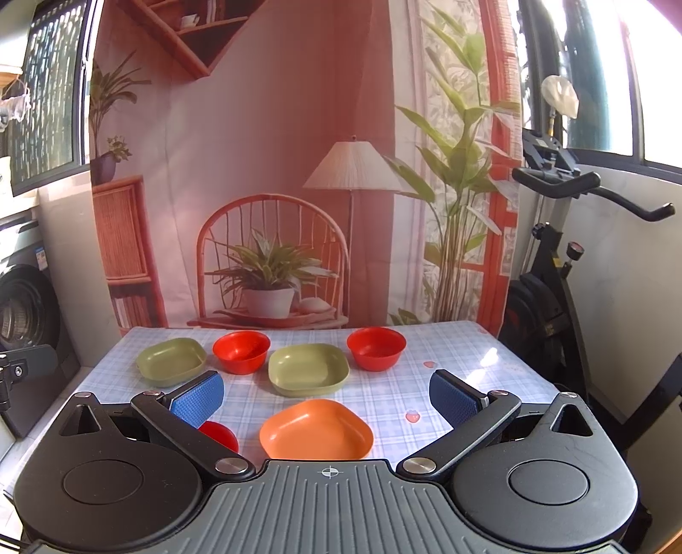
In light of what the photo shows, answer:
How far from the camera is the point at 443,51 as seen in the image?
0.62 m

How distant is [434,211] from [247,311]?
1.943 feet

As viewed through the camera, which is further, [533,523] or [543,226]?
[543,226]

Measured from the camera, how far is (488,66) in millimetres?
629

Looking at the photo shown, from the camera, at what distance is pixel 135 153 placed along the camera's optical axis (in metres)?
0.69

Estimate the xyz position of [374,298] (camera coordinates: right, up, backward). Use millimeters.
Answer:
(138, -4, -908)

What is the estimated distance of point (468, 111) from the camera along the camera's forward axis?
687 millimetres

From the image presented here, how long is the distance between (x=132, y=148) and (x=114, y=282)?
411 mm

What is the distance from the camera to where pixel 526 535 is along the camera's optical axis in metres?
0.03

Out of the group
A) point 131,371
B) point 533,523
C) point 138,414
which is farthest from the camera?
point 131,371

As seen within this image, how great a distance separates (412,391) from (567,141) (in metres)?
1.38

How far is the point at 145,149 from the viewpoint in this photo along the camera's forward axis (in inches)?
27.25

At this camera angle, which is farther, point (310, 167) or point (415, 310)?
point (415, 310)

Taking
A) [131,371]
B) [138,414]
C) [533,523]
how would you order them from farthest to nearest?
1. [131,371]
2. [138,414]
3. [533,523]

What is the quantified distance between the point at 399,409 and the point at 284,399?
0.20 meters

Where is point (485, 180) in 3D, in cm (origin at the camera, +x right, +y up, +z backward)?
(44.2, 32.6, -76.4)

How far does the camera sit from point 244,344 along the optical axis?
0.67m

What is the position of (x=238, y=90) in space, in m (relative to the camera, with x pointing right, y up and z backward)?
(-0.218, 0.516, -0.653)

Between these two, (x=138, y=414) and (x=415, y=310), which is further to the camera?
(x=415, y=310)

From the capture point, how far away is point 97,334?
4.379 ft

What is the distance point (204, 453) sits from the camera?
6.0 cm

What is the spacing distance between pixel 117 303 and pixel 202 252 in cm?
35.8

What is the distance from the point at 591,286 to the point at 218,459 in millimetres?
1249
